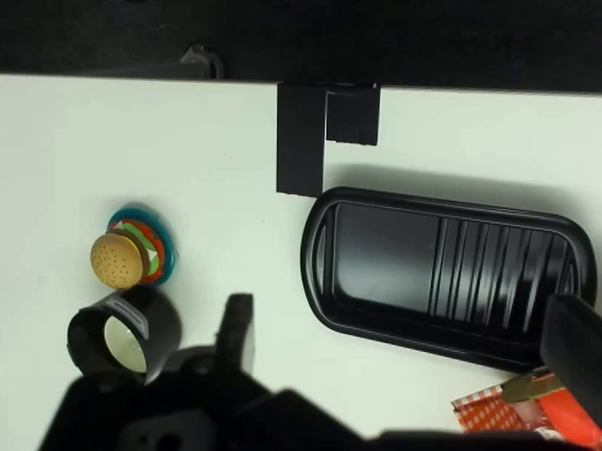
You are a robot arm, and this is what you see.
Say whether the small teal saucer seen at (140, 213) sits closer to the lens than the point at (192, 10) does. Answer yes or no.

yes

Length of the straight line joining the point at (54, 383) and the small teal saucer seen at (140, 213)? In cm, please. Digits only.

37

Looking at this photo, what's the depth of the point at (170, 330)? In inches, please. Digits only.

25

